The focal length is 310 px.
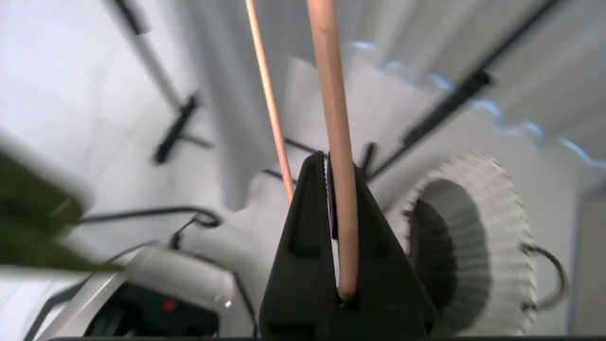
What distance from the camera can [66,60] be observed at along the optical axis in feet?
4.012

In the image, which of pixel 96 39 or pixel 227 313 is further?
pixel 96 39

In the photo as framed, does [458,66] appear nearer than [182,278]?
No

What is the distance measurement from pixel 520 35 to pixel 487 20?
76.2 centimetres

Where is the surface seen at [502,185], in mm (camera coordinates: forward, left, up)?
(788, -529, -46)

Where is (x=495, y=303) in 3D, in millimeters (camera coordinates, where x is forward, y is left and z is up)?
(768, -502, -348)

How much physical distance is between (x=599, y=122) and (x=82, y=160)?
1899 mm

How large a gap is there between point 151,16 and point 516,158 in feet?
5.637

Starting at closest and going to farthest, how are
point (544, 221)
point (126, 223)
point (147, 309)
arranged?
point (147, 309)
point (126, 223)
point (544, 221)

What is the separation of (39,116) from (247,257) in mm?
946

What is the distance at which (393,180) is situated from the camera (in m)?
1.214

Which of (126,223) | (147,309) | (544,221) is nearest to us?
(147,309)

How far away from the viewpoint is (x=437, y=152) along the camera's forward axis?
1284 mm

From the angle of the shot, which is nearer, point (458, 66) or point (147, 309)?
point (147, 309)

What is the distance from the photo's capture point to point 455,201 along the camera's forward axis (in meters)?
0.947

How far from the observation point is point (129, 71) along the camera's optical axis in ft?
4.057

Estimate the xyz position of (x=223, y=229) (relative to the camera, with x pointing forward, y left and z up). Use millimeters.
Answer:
(1078, 267, -218)

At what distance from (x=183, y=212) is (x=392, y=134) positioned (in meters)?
0.870

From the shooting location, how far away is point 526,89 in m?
1.189

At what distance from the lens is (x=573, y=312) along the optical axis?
1122 mm

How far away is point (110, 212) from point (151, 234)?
0.163 metres

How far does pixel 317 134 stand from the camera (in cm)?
122.9

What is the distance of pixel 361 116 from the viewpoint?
127.6 cm
